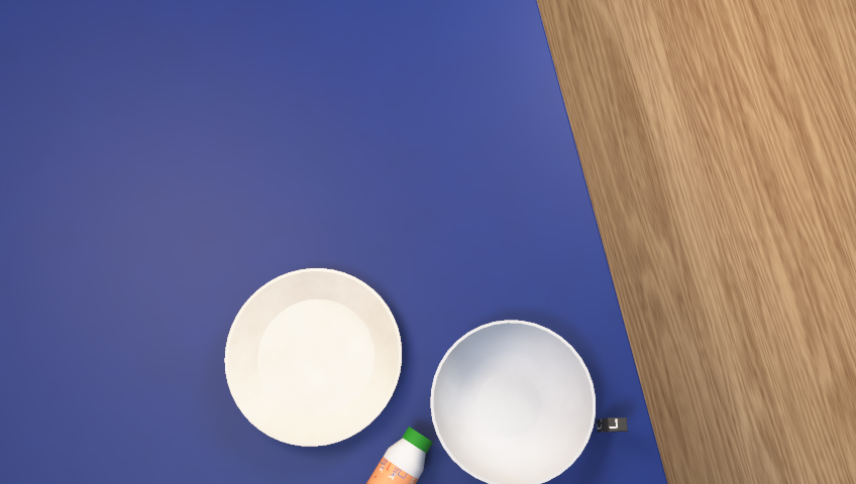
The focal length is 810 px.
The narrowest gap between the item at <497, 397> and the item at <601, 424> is 1.1 centimeters.
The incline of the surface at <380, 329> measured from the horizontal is 35 degrees.
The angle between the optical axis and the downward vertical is 14 degrees.
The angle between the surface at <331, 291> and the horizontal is 35 degrees.
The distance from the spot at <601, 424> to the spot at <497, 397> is 11.0 centimeters.
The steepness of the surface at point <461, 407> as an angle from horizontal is 37 degrees.
